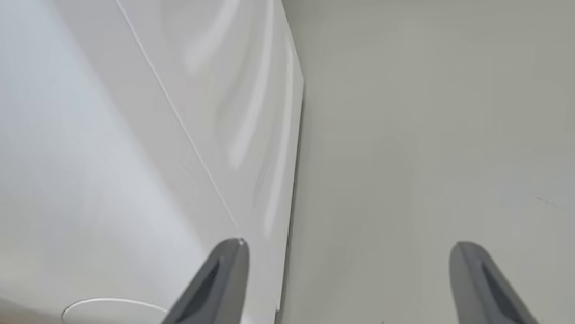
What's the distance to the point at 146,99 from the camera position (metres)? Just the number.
0.295
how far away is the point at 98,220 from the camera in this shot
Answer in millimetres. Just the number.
328
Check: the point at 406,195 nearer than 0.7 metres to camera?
yes
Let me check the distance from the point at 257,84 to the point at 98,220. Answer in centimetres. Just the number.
22.4
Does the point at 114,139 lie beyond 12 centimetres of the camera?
yes
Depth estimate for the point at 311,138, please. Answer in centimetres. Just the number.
65.9
